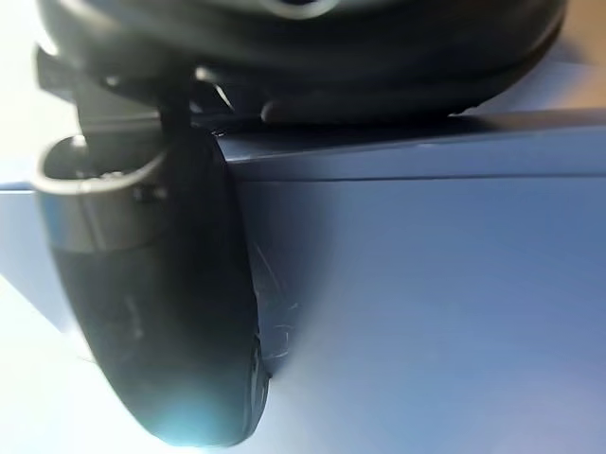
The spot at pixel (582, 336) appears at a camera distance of 74 mm.
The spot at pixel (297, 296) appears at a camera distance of 83 mm.
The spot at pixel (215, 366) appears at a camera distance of 67 mm.
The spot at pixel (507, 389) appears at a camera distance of 88 mm.
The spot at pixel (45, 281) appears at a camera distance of 146 mm.
